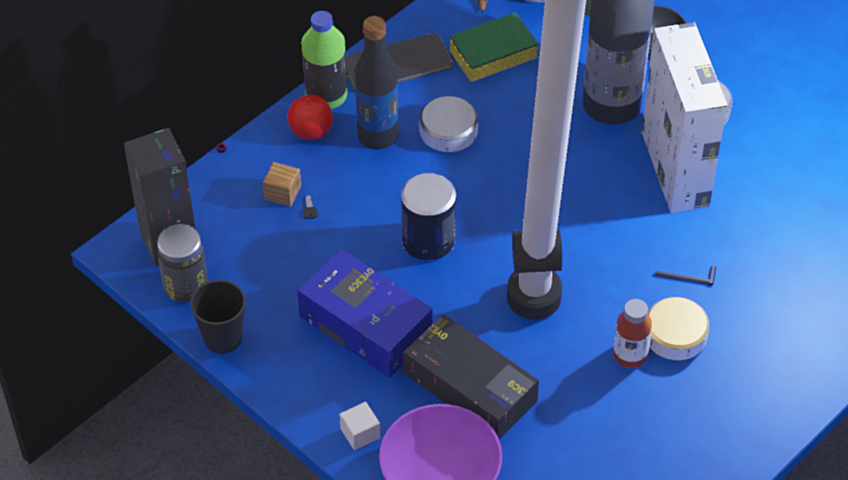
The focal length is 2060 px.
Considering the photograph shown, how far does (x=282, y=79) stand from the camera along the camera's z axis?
358.7 centimetres

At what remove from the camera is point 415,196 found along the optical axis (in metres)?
2.793

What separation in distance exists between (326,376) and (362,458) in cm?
13.8

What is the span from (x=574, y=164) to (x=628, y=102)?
0.397 ft

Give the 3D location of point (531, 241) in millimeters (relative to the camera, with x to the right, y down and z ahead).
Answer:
(140, 2, 2674)

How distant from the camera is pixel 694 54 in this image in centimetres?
280.5

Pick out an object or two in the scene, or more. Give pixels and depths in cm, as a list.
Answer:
- box (470,375): 268.3 cm
- hex key (690,278): 283.5 cm

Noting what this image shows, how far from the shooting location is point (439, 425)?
2677mm

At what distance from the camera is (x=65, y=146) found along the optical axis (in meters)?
3.231

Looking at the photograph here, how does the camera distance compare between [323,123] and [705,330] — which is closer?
[705,330]

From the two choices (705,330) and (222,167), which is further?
(222,167)

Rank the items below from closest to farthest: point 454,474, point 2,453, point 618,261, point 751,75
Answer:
1. point 454,474
2. point 618,261
3. point 751,75
4. point 2,453

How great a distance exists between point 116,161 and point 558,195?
1.028 m

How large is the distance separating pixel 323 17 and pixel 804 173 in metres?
0.726

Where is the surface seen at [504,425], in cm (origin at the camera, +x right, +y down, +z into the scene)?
(10.4, 24.1, 266.8)

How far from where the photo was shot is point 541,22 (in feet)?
10.319

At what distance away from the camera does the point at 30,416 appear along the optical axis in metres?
3.602

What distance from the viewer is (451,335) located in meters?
2.723
